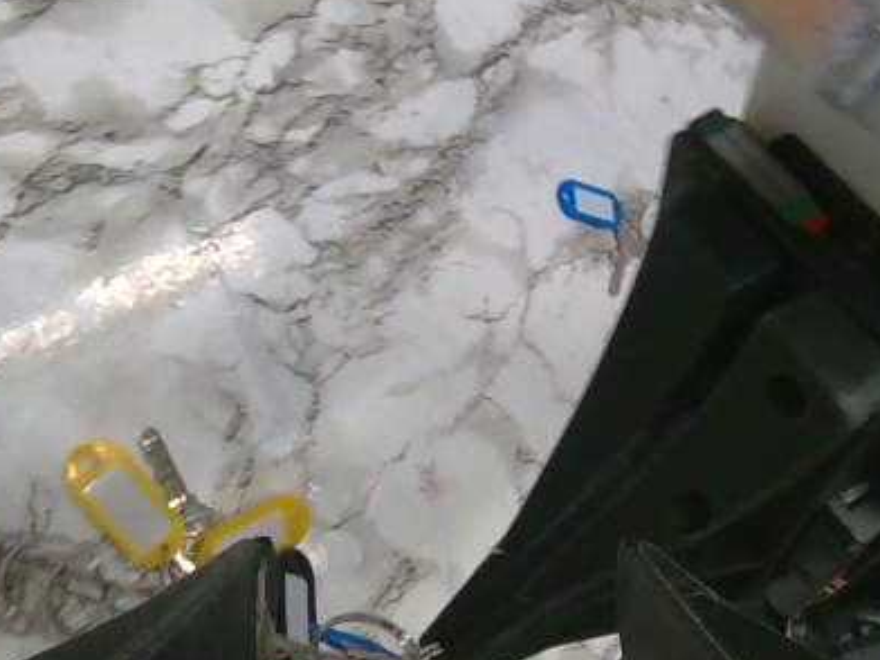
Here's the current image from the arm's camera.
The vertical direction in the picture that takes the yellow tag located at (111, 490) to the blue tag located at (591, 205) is up.
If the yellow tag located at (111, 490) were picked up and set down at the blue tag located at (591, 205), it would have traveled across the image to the right.
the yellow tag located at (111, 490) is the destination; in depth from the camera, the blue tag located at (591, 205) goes closer
